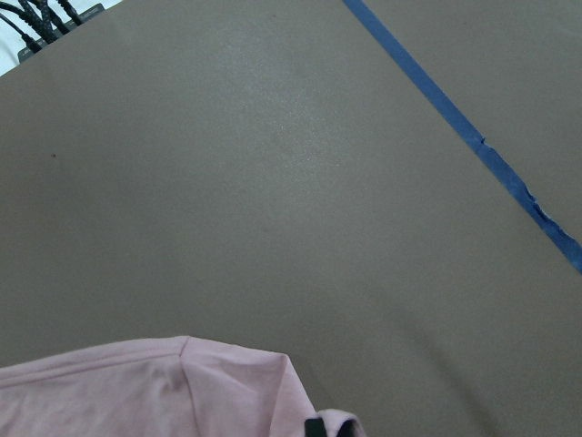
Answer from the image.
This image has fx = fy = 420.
### Pixel x=235, y=408 from pixel x=106, y=153, distance?
[1] 2 cm
[2] 17 cm
[3] 9 cm
[4] 5 cm
[2] 17 cm

### Please report the distance between the lens and pixel x=235, y=408.
[1] 21 cm
[2] 11 cm
[1] 21 cm

### How much distance lies between pixel x=20, y=397 and pixel x=355, y=336, point to point?
[1] 19 cm
[2] 10 cm
[1] 19 cm

